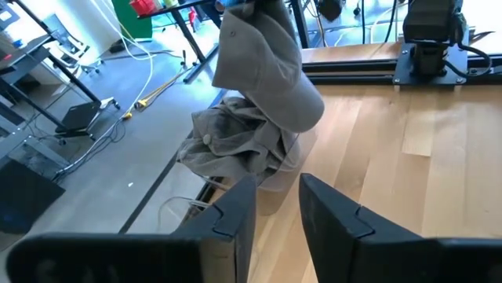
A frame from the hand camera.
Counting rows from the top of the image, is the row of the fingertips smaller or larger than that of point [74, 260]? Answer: smaller
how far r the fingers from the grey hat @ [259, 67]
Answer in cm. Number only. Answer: 24
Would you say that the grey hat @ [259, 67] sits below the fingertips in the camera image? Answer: no
